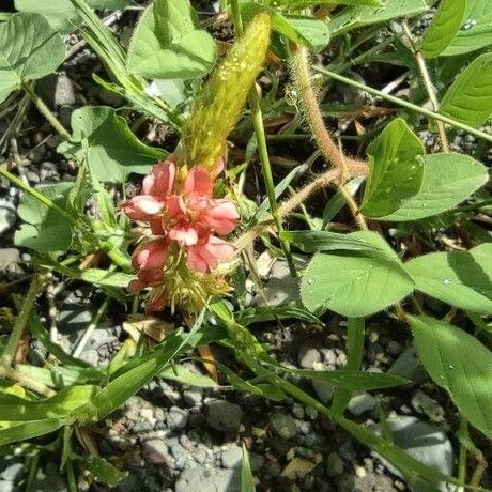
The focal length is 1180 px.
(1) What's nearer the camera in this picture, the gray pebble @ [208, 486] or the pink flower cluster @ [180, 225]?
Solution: pink flower cluster
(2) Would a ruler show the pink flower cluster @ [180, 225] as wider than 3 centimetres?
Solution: No.
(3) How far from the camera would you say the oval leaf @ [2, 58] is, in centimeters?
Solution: 20.7
